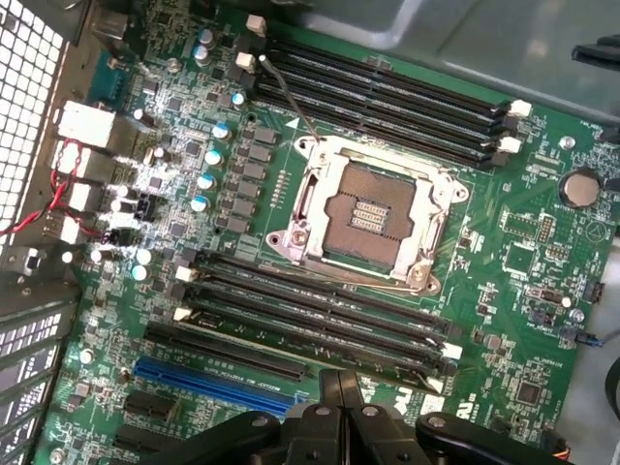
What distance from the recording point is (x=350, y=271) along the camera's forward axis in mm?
217

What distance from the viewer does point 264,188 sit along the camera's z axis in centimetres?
21.7

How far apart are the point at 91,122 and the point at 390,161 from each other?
157 millimetres

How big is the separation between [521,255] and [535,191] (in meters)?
0.04

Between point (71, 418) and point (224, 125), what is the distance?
0.616 feet

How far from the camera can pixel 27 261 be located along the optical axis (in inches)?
7.30

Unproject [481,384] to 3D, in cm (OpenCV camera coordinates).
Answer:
(10.2, 8.7, 22.2)

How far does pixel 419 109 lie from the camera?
0.21 metres

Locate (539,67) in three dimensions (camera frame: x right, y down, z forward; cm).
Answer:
(11.6, -8.6, 19.1)

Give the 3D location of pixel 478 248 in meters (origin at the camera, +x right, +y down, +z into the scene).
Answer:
(0.098, 0.007, 0.221)

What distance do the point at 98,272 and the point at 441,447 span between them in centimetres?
19.7

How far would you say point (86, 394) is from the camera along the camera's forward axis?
0.21m

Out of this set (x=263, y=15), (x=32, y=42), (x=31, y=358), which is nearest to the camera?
(x=32, y=42)

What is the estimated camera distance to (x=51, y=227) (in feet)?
0.65

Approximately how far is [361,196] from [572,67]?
119 millimetres

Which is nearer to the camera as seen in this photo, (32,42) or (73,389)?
(32,42)

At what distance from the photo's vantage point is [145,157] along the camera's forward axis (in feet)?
0.70

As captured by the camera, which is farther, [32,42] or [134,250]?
[134,250]

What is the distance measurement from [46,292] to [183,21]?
0.17m

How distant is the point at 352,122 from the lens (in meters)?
0.21

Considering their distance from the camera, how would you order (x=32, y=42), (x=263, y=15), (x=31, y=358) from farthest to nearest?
(x=263, y=15) > (x=31, y=358) > (x=32, y=42)

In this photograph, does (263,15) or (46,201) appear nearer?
(46,201)

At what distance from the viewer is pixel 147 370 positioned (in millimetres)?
208
